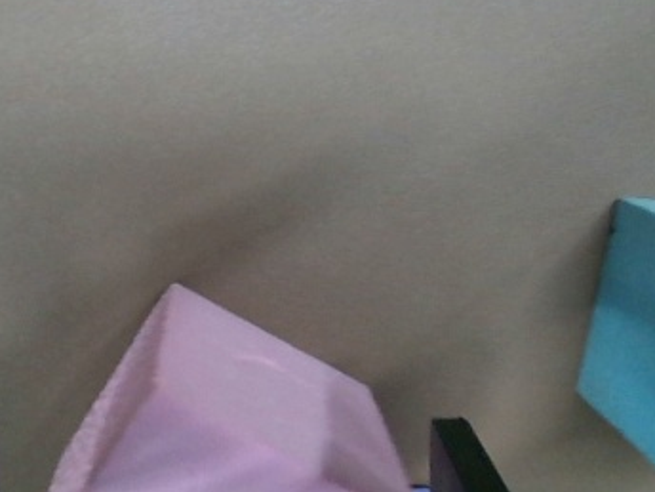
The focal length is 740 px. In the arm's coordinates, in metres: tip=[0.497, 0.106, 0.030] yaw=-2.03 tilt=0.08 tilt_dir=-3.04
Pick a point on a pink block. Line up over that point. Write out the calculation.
Pink block: pixel (231, 481)
Spot straight below the gripper: (215, 429)
Gap right in the picture ~ 0.003 m
Gap up in the picture ~ 0.013 m (as if seen from straight overhead; perspective puts the point's pixel below the landing spot)
Picture right, in the arm's axes = (cos(yaw), sin(yaw)) = (cos(-2.03), sin(-2.03)) = (-0.443, -0.896)
Picture up, in the arm's axes = (-sin(yaw), cos(yaw)) = (0.896, -0.443)
Move = gap right * picture right + gap up * picture up = 0.003 * (-0.443, -0.896) + 0.013 * (0.896, -0.443) = (0.010, -0.008) m
Target = tip + move = (0.497, 0.106) + (0.010, -0.008) = (0.507, 0.098) m
Distance to move = sqrt(0.010**2 + (-0.008)**2) = 0.013 m
Lined up before the move (within 0.02 m)? 0.013 < 0.02, so yes
